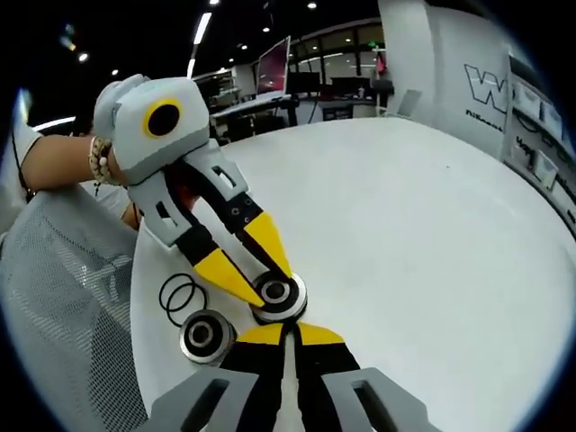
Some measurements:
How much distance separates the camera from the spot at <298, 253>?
Its depth is about 17.5 centimeters.
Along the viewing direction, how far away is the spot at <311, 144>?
Close to 41.5 centimeters.
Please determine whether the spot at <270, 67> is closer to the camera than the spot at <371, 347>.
nope
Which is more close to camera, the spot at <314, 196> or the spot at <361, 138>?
the spot at <314, 196>
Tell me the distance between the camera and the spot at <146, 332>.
Somewhere near 11.8 centimeters.
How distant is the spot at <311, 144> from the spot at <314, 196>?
Just about 23.6 centimeters.
